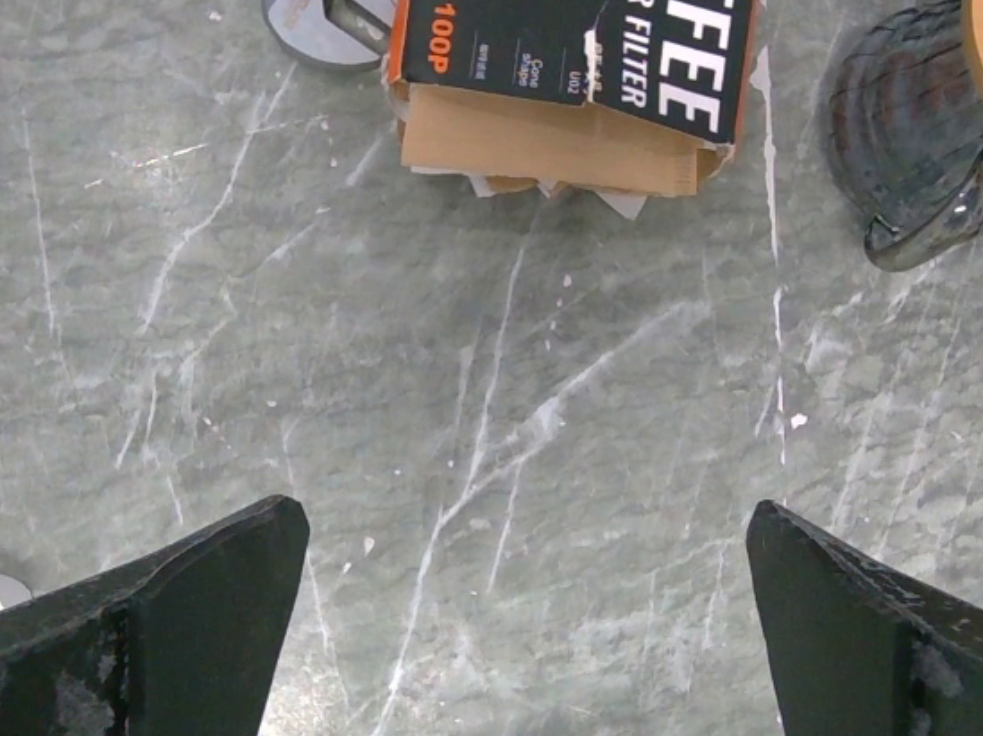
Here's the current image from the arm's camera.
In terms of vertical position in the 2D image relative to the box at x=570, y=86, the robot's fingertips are further down.
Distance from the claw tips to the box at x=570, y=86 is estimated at 8 inches.
